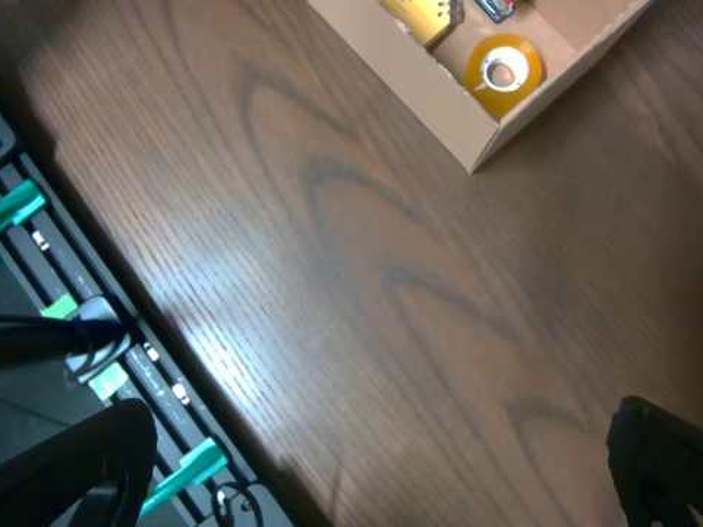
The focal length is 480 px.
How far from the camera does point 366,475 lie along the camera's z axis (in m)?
0.351

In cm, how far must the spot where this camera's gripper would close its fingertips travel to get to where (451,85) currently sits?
22.6

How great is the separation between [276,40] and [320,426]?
303 millimetres

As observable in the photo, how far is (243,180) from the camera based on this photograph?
0.375m

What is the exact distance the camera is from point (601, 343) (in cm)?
34.5

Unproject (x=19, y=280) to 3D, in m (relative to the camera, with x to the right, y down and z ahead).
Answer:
(-0.244, 0.012, 0.361)

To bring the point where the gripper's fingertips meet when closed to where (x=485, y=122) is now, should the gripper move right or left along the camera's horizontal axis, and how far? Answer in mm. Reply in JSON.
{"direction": "right", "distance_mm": 72}

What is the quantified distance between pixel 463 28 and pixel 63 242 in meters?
0.346

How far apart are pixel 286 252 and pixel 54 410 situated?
0.212m

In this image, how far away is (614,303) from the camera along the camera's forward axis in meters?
0.346

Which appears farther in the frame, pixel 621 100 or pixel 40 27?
pixel 40 27

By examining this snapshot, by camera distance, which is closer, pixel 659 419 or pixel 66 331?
pixel 659 419

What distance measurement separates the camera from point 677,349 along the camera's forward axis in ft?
1.116

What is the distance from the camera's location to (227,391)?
0.363m

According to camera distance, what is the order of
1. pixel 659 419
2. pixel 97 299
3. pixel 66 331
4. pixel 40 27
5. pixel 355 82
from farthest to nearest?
pixel 40 27
pixel 355 82
pixel 97 299
pixel 66 331
pixel 659 419

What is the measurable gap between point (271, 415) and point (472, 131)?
9.74 inches

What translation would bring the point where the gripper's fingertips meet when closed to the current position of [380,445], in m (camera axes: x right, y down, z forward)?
(0.017, 0.101, 0.257)

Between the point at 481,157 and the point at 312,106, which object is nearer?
the point at 481,157

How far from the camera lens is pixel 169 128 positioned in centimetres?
38.3

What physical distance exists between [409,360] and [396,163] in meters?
0.151

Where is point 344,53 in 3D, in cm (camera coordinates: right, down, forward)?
(-0.5, -16.7, 37.6)

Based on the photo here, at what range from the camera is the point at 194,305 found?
0.370 metres

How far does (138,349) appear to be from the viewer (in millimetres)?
352

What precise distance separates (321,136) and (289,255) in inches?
3.78

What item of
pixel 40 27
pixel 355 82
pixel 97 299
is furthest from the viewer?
pixel 40 27

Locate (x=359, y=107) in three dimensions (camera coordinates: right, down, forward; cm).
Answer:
(0.7, -12.2, 37.2)

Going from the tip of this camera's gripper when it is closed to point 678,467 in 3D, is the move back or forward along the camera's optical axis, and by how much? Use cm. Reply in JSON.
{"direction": "back", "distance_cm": 2.5}
